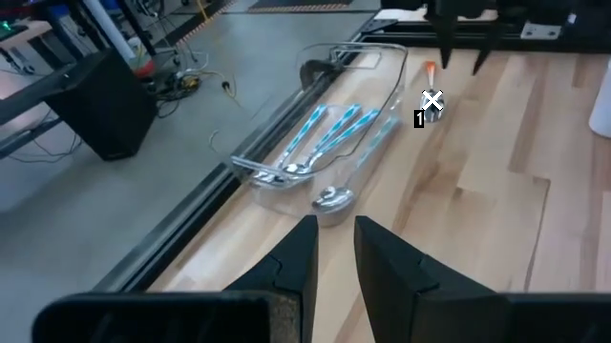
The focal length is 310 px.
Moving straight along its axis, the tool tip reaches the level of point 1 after 382mm.
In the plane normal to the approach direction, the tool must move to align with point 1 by 176mm right and 1mm up.
